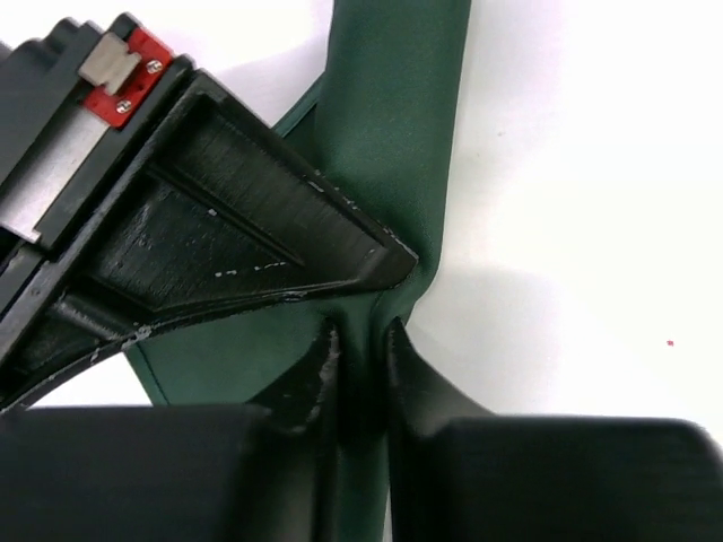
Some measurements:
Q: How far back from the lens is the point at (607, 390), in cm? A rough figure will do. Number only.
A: 13
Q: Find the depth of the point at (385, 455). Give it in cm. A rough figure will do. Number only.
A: 14
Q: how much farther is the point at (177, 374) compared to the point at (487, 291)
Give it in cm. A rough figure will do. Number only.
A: 5
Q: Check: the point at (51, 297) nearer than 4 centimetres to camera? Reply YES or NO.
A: NO
